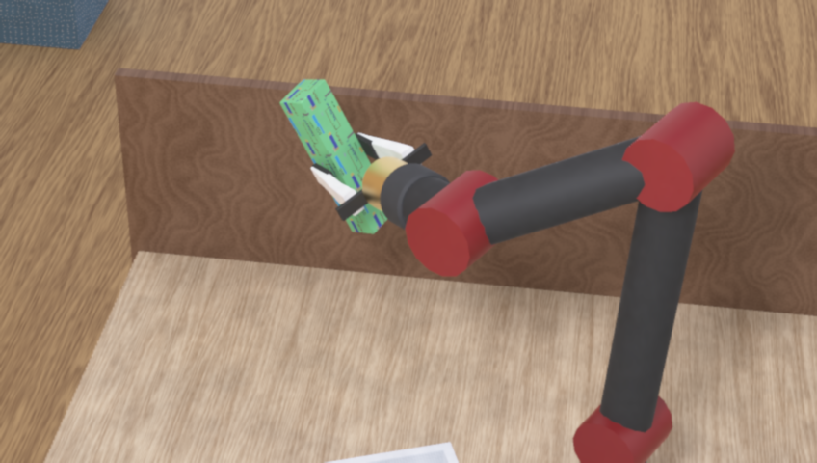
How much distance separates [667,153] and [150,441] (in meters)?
0.819

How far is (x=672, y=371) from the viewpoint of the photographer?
2224 millimetres

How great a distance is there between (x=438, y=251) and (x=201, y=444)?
21.54 inches

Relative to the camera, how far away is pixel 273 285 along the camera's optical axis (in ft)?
7.738

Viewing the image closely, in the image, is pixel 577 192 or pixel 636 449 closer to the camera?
pixel 577 192

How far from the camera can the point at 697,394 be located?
2.188 metres

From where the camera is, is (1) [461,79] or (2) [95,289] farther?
(1) [461,79]

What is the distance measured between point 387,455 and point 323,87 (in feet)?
1.391

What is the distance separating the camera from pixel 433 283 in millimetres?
2370

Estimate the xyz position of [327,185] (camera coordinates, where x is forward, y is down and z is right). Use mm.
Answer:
(1899, -51, -91)

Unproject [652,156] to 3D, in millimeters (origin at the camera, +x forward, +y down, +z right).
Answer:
(1619, -71, 233)

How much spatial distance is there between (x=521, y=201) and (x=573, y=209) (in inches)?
2.04

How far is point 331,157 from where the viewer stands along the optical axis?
192.1 cm

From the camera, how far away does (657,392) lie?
182.4 cm

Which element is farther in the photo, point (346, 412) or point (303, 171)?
point (303, 171)

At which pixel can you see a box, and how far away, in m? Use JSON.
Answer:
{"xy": [331, 143], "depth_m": 1.919}

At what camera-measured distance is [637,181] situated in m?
1.641

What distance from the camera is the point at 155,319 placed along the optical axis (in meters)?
2.294
